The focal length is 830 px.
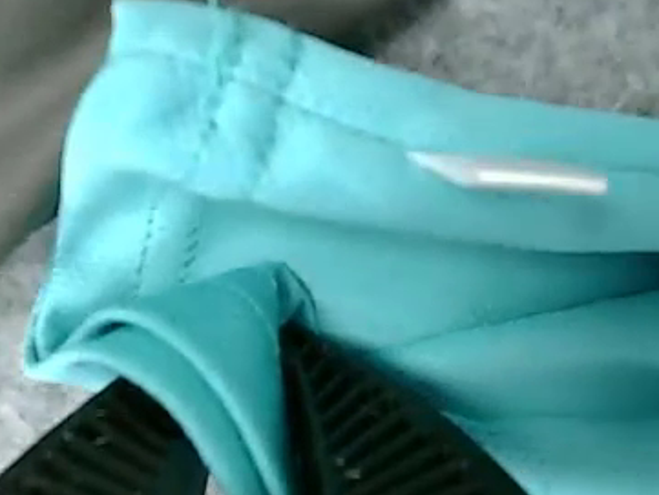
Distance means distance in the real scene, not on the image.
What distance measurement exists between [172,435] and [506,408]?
0.044 meters

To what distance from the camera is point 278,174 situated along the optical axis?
0.104 metres

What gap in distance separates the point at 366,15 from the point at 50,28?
0.039 m

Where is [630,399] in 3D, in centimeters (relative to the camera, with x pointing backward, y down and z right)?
(-11.3, 2.0, 3.9)

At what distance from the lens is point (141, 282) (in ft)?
0.354

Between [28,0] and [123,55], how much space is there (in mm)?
13

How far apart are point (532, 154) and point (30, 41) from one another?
64mm

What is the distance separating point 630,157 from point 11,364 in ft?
0.299

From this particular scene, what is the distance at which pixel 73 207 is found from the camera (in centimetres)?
10.5

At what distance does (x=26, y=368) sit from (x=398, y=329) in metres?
0.051

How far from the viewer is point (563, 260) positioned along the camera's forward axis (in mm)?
109

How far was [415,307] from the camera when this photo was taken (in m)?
0.113

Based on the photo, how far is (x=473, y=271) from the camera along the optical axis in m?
0.111

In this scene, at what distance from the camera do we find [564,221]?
0.348 feet

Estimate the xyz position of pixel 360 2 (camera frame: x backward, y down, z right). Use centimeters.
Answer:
(-10.2, -3.1, 0.4)

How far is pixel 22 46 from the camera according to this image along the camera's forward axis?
0.100 m

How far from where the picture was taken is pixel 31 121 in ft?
0.338

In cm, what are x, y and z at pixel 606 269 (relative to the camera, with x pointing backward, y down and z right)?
(-10.9, 0.3, 3.6)
